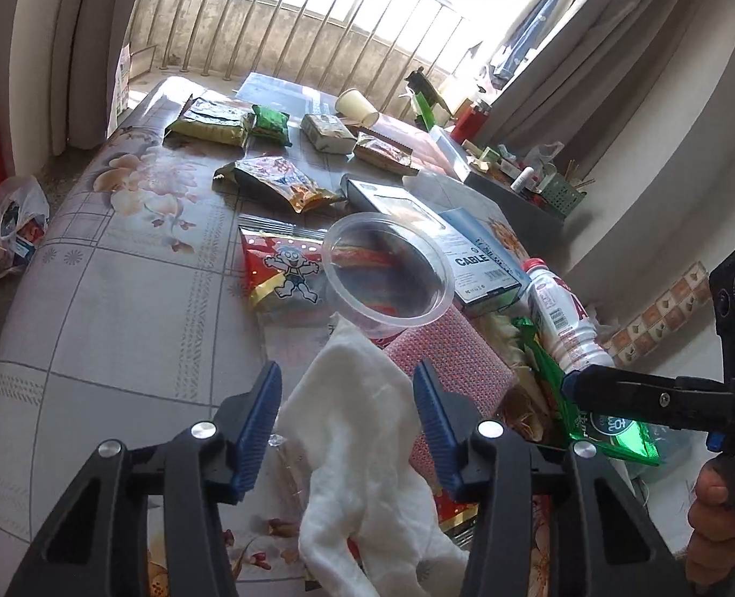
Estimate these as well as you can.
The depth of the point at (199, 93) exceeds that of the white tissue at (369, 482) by 26.9 cm.
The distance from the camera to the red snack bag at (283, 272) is 21.9 cm.
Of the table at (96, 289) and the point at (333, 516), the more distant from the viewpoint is the table at (96, 289).
